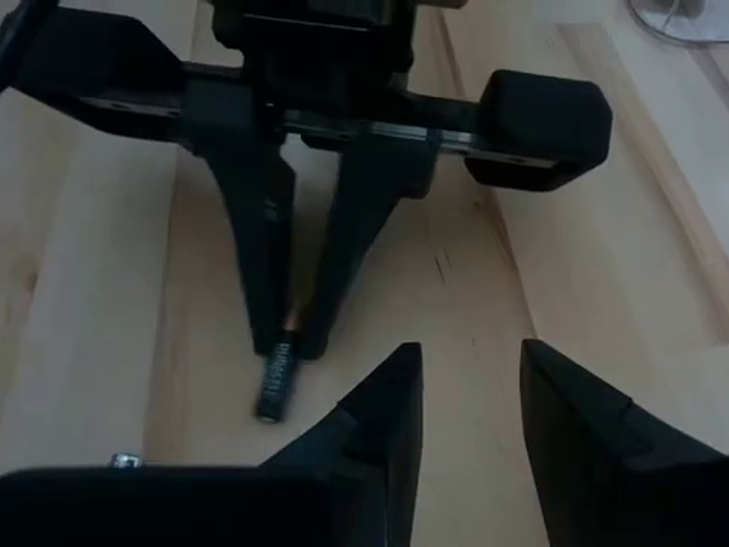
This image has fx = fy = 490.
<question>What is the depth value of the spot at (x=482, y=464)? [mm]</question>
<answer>The spot at (x=482, y=464) sits about 158 mm away.</answer>
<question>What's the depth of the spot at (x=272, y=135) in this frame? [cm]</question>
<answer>The spot at (x=272, y=135) sits about 17.2 cm away.</answer>
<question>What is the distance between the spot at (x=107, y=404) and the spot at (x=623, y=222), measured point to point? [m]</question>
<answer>Looks like 0.211 m.</answer>
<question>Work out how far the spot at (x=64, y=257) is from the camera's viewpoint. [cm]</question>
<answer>20.4 cm, roughly.</answer>
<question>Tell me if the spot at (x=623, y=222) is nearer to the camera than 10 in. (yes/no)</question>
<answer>yes</answer>
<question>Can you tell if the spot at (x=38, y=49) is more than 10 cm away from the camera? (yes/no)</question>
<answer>yes</answer>
